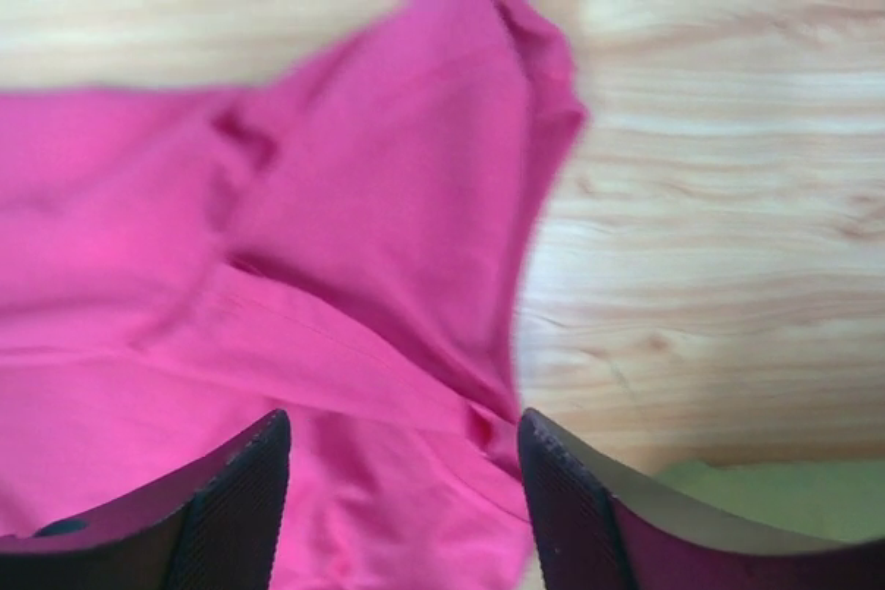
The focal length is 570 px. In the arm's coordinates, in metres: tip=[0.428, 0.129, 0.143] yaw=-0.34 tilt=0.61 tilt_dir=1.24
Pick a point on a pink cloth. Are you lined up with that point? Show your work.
Pink cloth: at (179, 264)
Going straight down, the gripper lands at: (408, 333)
Error right in the picture ≈ -0.101 m
Error up in the picture ≈ 0.030 m
Picture right, in the arm's axes = (cos(yaw), sin(yaw)) = (cos(-0.34), sin(-0.34)) = (0.943, -0.333)
Picture up, in the arm's axes = (-sin(yaw), cos(yaw)) = (0.333, 0.943)
Move = error right × picture right + error up × picture up = -0.101 × (0.943, -0.333) + 0.030 × (0.333, 0.943) = (-0.085, 0.062) m
Goal = tip + move = (0.428, 0.129) + (-0.085, 0.062) = (0.343, 0.191) m
Length of the move = √((-0.085)² + 0.062²) = 0.105 m
Lined up (within 0.02 m)? 0.105 ≥ 0.02, so no
